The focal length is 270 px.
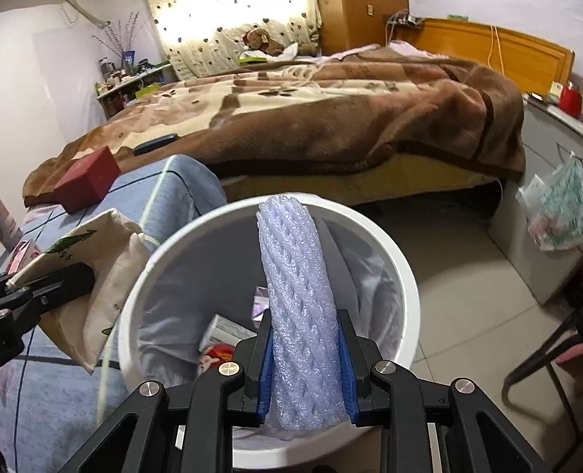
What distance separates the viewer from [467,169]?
641mm

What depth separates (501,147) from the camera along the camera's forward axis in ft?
1.903

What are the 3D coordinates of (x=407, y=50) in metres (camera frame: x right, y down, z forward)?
(0.687, -1.156, 1.216)

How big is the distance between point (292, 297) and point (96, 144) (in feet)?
3.523

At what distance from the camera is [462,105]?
0.543 m

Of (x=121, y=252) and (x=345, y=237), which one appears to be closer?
(x=121, y=252)

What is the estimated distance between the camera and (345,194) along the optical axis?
26.06 inches

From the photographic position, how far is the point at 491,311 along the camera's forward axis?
2.044 ft

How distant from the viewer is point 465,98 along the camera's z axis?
53.9 cm

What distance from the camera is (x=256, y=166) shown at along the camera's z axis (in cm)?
59.6

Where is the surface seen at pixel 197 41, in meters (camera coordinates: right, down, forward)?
(-0.909, -1.892, 1.924)

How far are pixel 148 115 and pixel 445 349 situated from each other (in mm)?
1335

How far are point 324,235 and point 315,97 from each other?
2.147 ft

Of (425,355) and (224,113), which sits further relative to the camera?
(224,113)

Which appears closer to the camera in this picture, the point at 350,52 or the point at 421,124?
the point at 421,124

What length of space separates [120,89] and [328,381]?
2.786m

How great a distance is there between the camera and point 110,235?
5.02 inches

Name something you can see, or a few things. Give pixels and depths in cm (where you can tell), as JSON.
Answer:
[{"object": "chair", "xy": [566, 347]}, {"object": "bin", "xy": [407, 295], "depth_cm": 16.9}, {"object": "pale lilac foam net sleeve", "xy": [298, 308]}]
